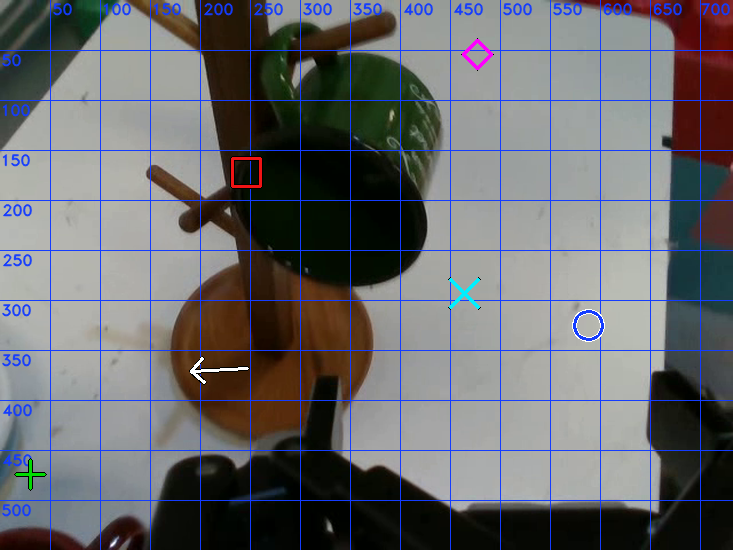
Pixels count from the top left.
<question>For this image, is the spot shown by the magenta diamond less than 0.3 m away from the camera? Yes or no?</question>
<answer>No.</answer>
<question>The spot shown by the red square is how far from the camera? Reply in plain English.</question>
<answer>0.303 m or so.</answer>
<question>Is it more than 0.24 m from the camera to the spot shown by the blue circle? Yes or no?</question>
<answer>Yes.</answer>
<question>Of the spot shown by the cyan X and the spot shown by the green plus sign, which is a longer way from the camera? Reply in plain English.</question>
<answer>The spot shown by the cyan X is more distant.</answer>
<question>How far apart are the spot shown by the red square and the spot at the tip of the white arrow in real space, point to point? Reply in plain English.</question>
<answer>~0.234 m</answer>
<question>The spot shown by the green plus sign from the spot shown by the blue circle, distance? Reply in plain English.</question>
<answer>I'd say 0.413 m.</answer>
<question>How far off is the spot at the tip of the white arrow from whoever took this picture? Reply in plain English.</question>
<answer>Approximately 0.494 m.</answer>
